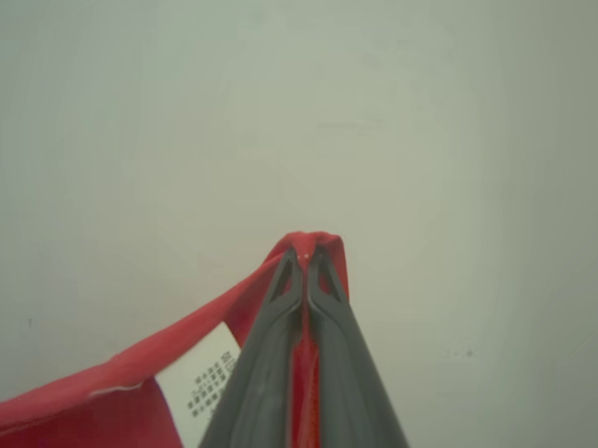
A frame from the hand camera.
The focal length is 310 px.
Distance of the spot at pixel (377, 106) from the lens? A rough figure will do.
40 cm.

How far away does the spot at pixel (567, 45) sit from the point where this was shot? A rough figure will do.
37 cm.

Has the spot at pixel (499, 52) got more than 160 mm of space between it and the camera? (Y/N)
Y.

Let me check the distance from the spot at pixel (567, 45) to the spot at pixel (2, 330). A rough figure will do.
85 cm.

